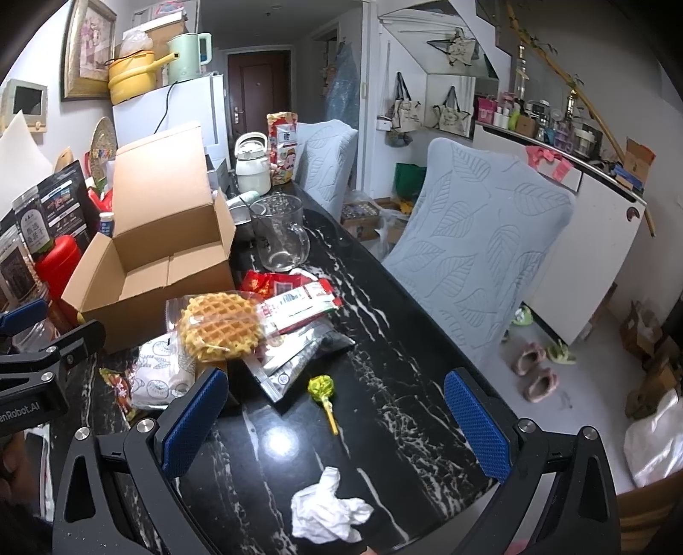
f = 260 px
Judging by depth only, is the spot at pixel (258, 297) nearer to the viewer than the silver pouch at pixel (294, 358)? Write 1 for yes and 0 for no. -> 0
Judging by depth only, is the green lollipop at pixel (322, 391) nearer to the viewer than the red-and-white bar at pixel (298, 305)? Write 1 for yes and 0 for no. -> 1
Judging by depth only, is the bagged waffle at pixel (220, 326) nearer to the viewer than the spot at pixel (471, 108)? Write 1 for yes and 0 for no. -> 1
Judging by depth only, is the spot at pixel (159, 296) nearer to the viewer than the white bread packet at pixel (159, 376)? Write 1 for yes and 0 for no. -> 0
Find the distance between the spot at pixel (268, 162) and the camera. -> I'd estimate 67.4 centimetres.
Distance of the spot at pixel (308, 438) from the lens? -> Close to 22.9 centimetres.
